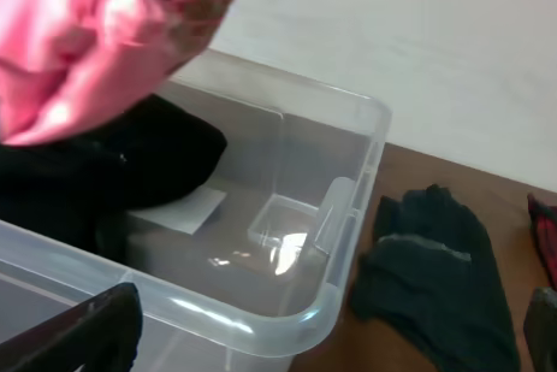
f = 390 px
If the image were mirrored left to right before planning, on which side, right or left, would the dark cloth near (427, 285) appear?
Left

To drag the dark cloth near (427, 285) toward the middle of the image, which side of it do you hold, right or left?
Left

